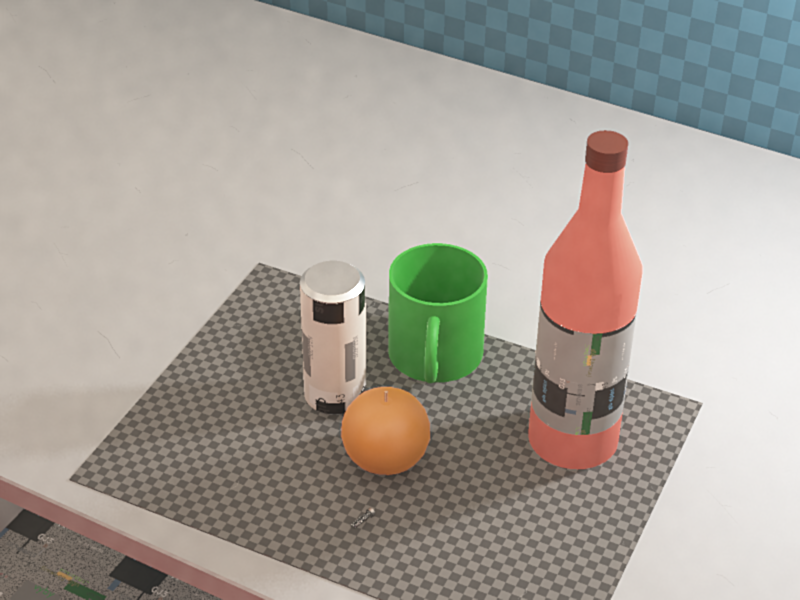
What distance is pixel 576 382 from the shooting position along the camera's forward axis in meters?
1.225

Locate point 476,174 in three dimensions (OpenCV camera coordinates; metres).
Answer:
(0.079, -0.130, 1.610)

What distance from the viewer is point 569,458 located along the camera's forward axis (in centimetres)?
128.0

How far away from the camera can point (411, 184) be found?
5.234ft

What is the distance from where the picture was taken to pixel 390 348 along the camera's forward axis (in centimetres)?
138.0

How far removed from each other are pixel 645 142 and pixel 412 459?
1.847ft

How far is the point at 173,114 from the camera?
5.543 feet

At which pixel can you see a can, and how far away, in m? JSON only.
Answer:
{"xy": [333, 335], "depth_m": 1.269}

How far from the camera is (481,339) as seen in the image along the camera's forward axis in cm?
136.8

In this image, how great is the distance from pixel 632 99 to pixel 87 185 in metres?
0.597

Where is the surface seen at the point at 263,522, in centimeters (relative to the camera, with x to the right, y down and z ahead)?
(-10.9, 17.8, 123.9)

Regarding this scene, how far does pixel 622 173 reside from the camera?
3.712ft

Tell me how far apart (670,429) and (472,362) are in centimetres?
18.1

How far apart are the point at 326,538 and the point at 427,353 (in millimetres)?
181

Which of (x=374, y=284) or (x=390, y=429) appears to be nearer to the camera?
(x=390, y=429)

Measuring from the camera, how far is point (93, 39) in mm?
1808

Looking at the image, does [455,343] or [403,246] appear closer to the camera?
[455,343]

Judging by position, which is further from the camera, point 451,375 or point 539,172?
point 539,172
